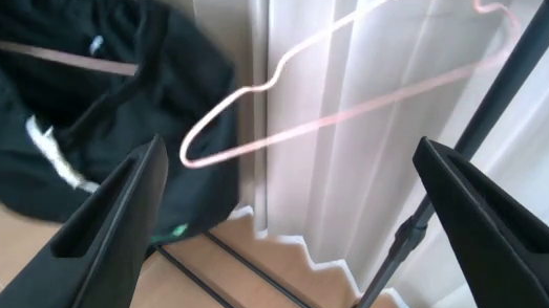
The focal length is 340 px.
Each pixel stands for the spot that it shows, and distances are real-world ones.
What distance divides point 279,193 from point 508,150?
675mm

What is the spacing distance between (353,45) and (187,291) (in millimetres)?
1025

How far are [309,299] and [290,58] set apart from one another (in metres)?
0.87

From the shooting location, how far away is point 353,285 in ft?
4.06

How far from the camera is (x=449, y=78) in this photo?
575 millimetres

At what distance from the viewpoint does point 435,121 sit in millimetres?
640

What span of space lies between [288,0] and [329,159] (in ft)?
1.30

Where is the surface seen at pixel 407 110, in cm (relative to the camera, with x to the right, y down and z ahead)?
(26.8, -8.7, 68.8)

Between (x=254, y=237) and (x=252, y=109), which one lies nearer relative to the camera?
(x=252, y=109)

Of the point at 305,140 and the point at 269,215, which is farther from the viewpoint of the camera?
the point at 269,215

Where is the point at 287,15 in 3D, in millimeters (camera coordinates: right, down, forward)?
(25, -283, 698)

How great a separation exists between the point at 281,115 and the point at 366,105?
249 mm

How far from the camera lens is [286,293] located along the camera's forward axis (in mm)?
1215

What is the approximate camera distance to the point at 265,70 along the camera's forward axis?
824 millimetres

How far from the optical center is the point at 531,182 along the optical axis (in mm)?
614

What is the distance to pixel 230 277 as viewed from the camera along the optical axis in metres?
1.26

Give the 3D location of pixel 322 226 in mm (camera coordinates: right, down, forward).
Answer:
(156, 238, 1094)

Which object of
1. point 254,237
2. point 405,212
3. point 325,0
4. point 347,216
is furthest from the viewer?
point 254,237

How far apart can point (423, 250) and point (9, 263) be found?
1.48 meters

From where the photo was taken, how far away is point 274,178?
1085 millimetres

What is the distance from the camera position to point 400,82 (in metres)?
0.67

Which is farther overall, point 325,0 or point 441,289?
point 441,289

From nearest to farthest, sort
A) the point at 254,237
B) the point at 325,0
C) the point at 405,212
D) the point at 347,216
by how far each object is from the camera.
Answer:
1. the point at 325,0
2. the point at 405,212
3. the point at 347,216
4. the point at 254,237
